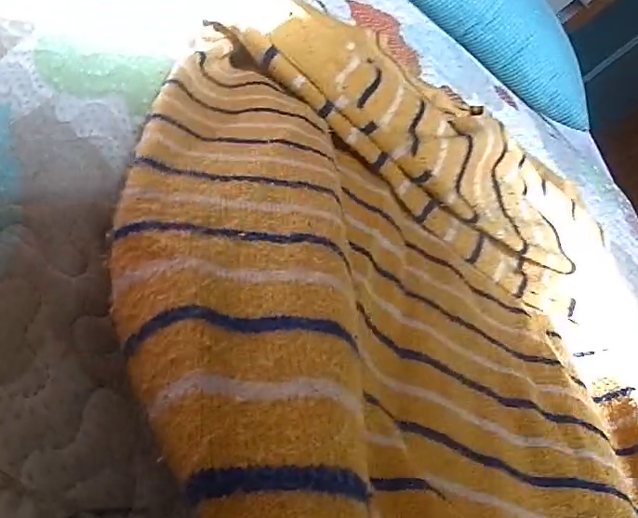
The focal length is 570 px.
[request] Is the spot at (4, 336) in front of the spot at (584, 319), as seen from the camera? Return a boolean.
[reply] true
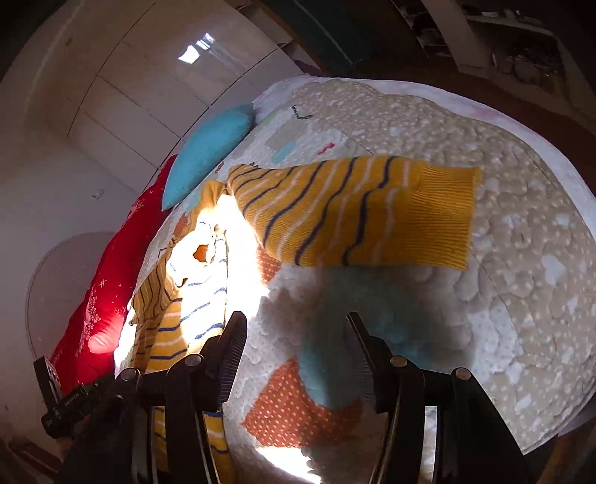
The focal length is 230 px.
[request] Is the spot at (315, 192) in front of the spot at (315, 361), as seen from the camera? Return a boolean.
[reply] false
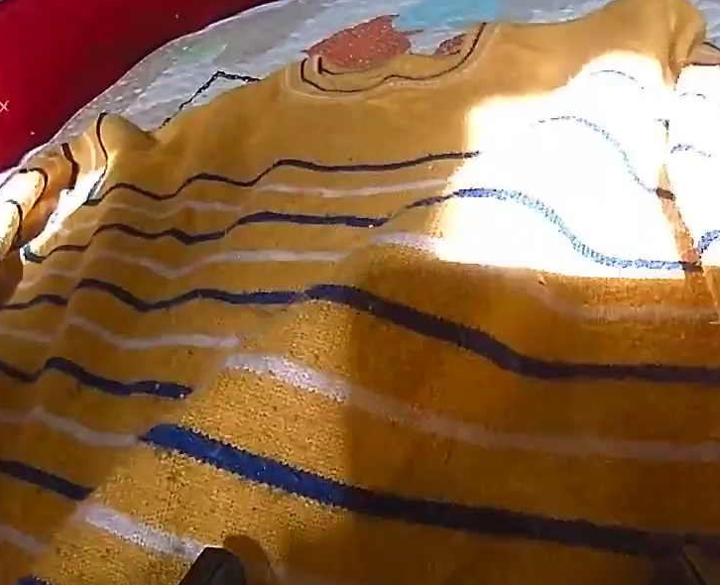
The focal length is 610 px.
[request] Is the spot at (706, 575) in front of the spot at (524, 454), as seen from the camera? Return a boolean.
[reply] true
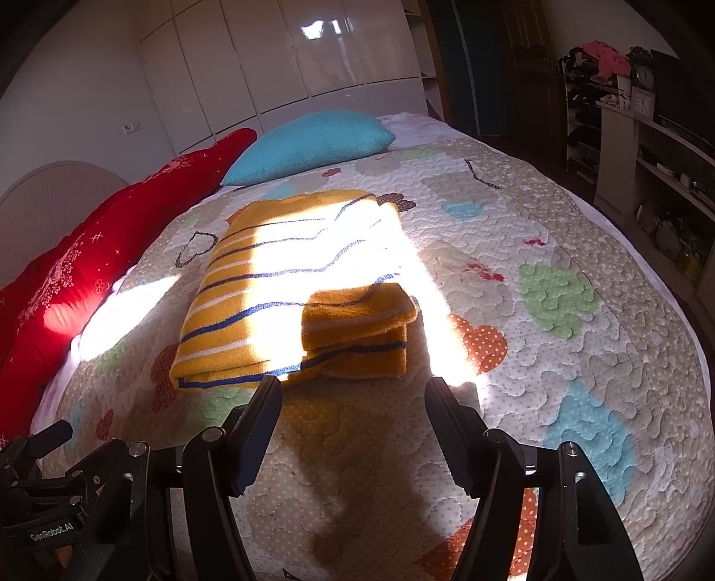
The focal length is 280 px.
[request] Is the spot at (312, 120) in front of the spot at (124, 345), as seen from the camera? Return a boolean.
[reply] false
